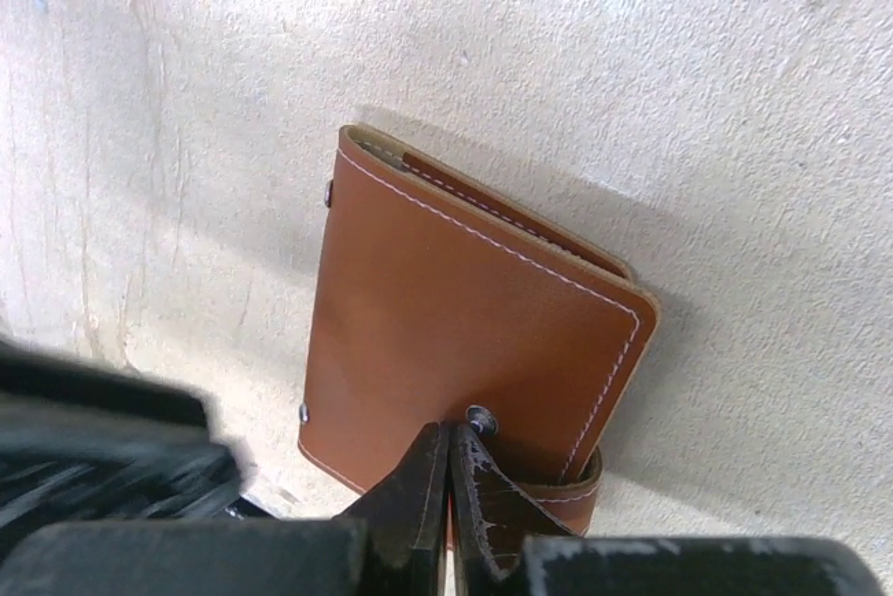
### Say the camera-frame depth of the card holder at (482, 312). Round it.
About 13 cm

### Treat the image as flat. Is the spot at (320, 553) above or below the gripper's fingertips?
Below

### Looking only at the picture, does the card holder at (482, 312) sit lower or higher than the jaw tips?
Higher

